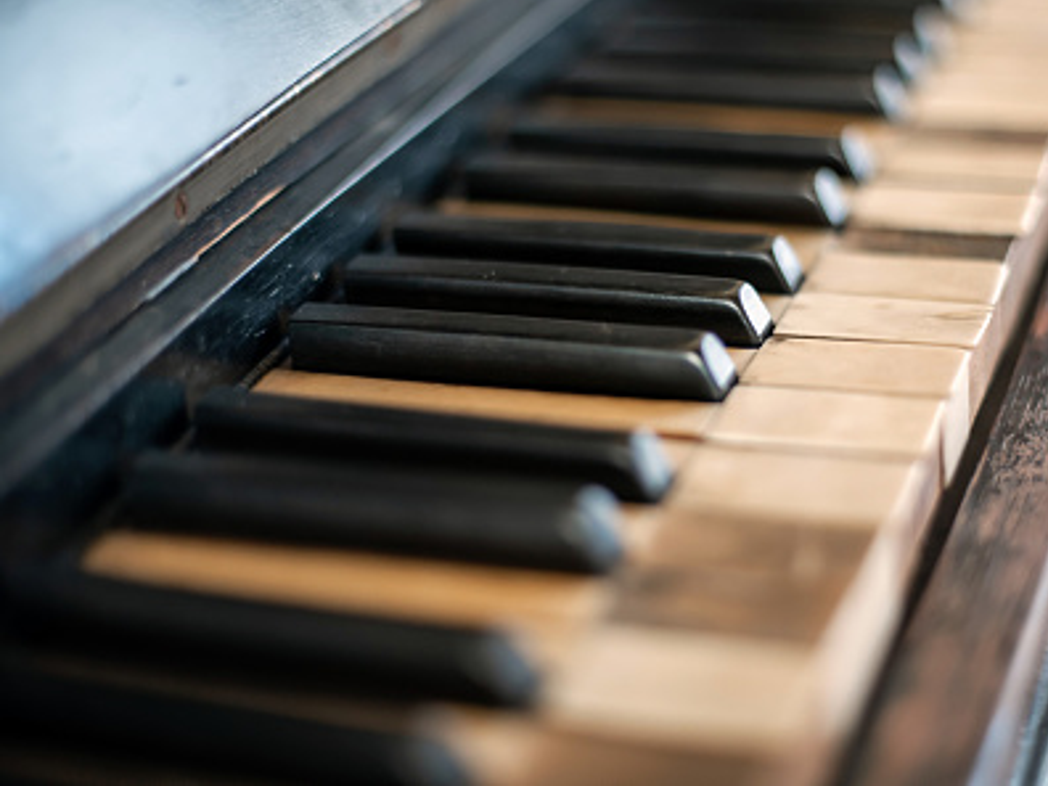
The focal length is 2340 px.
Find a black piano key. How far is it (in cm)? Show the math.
Position in the image: (374, 506)
Edge pixels: (125, 485), (617, 533)
Span in the image = sqrt((617 - 125)^2 + (533 - 485)^2) = 494 px
Actual span: about 8.7 cm
Depth = focal length * actual span / span in the image = 2340 * 8.7 / 494 = 41.2 cm
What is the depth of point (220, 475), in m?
0.425
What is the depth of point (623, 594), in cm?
39.3
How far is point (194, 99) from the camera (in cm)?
46.5
